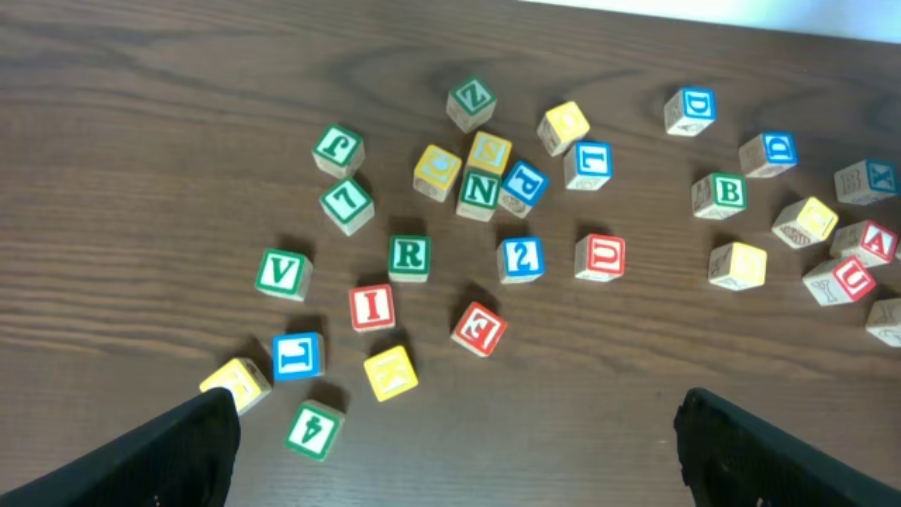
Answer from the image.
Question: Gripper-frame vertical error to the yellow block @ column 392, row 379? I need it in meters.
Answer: Down by 0.15m.

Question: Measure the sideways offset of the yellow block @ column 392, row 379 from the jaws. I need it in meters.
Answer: Left by 0.04m.

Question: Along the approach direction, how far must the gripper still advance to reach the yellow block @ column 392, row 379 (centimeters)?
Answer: 18cm.

